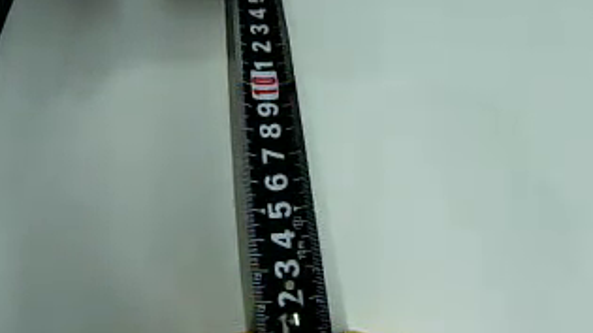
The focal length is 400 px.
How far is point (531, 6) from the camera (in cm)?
18.7
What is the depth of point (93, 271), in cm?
12.8
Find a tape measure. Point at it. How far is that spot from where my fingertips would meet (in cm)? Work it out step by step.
Where the fingertips would meet: pixel (311, 316), depth ≈ 12.5 cm
Tape measure: pixel (290, 317), depth ≈ 10.9 cm
Ahead = object depth - fingertip depth = 10.9 - 12.5 = -1.6 cm
Right of the fingertips ≈ -0.7 cm
Down from the fingertips ≈ -0.8 cm
Straight-line distance = √(ahead² + right² + down²) = √((-1.6)² + (-0.7)² + (-0.8)²) = 1.9 cm
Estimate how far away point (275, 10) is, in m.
0.16
